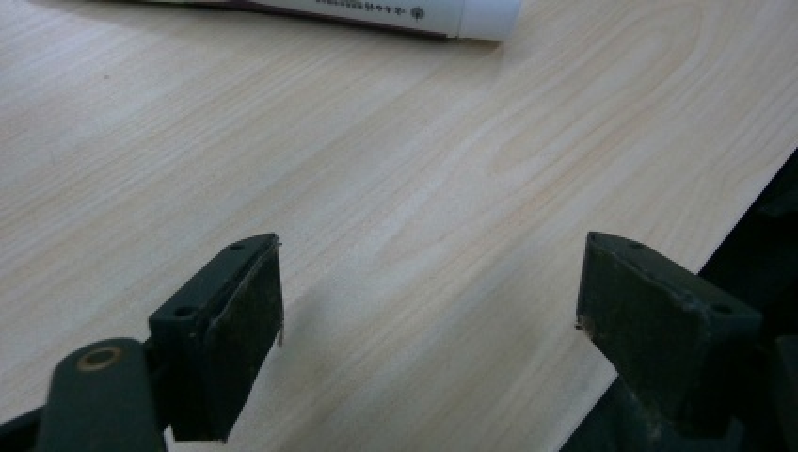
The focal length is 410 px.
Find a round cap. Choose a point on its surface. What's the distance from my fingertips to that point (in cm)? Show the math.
Where the fingertips would meet: at (434, 253), depth ≈ 11.4 cm
Round cap: at (497, 21), depth ≈ 14.5 cm
Ahead = object depth - fingertip depth = 14.5 - 11.4 = 3.1 cm
Right of the fingertips ≈ 2.6 cm
Down from the fingertips ≈ -8.0 cm
Total distance = √(ahead² + right² + down²) = √(3.1² + 2.6² + (-8.0)²) = 9.0 cm
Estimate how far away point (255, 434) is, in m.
0.10
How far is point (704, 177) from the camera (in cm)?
13.8
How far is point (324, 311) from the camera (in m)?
0.11
